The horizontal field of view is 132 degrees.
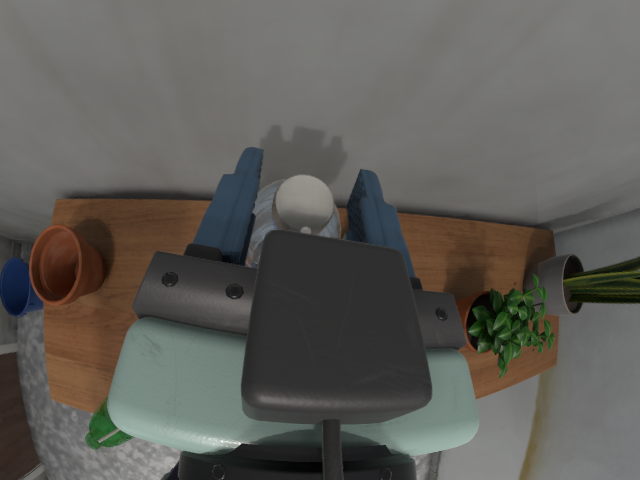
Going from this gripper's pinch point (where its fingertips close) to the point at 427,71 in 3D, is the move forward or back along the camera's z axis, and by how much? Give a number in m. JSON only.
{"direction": "forward", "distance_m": 0.032}

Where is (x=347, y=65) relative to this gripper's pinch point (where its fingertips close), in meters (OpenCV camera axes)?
(0.029, -0.102, 0.034)

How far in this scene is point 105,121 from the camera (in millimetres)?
223

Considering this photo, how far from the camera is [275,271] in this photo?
0.159 feet

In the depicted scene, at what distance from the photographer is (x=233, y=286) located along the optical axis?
6.8cm

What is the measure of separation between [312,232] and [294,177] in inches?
1.25

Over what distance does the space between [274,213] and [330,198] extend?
0.031 m

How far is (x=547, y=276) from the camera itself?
19.29 inches

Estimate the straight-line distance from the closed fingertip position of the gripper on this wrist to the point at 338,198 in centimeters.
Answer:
34.9

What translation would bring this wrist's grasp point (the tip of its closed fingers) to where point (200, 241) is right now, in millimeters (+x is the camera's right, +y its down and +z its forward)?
(-33, 35, -67)

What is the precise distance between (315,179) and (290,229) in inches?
1.24

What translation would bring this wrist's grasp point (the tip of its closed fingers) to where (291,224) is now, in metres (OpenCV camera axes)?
(-0.008, 0.027, -0.011)

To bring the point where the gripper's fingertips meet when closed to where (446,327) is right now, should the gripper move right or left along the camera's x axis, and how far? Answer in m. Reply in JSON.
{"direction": "right", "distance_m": 0.045}

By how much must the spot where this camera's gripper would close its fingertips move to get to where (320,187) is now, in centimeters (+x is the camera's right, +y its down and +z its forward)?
(0.7, 0.6, -0.4)

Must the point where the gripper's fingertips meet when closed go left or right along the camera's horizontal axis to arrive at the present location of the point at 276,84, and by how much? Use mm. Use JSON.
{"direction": "left", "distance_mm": 30}

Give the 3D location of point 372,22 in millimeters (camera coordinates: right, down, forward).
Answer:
(35, -146, 144)

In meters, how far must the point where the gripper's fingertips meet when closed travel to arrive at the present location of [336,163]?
0.221

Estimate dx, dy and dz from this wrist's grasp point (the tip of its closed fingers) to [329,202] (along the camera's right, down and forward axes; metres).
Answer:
(0.012, 0.014, -0.004)

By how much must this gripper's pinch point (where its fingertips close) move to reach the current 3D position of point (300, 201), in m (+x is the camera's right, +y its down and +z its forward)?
(-0.003, 0.014, -0.008)

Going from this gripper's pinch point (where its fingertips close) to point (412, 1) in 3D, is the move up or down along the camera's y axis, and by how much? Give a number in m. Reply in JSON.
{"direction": "up", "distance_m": 0.115}
